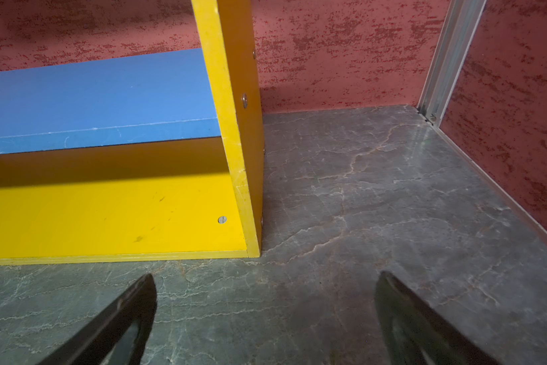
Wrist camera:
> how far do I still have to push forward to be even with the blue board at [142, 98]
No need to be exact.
12 centimetres
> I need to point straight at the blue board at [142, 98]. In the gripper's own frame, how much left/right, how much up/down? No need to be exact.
left by 9 centimetres, then up by 5 centimetres
